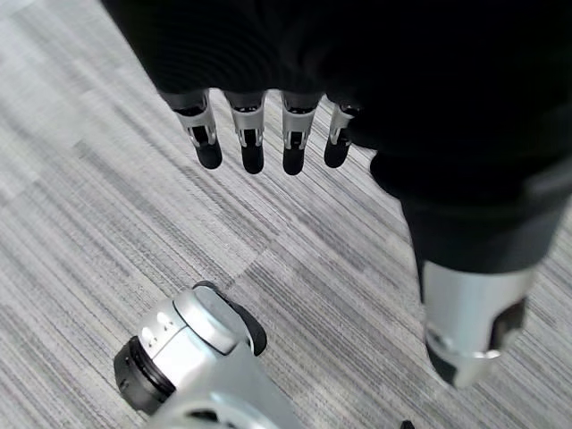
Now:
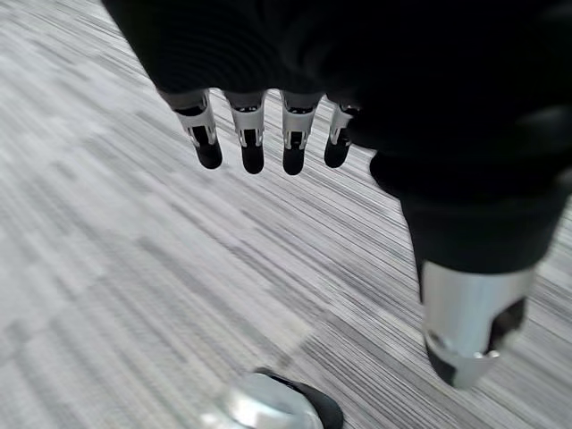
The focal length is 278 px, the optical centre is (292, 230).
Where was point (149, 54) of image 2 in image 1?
on the gripper
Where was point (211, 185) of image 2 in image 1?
hidden
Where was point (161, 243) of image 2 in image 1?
[103, 153]
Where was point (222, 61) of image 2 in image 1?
on the gripper
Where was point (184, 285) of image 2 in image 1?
[128, 201]
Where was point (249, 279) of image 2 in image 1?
[199, 202]
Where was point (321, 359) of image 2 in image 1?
[261, 283]
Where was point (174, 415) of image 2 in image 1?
[116, 321]
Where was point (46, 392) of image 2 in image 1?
out of view
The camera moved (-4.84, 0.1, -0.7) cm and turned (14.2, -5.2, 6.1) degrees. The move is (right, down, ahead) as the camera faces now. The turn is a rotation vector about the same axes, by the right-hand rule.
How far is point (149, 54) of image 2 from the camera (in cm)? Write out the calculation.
Match in image 1: it moves with the camera, so can't triangulate
Depth by eye ≈ 6.8 cm
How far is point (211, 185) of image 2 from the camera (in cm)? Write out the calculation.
Match in image 1: hidden, so can't triangulate
Depth by eye ≈ 76.5 cm
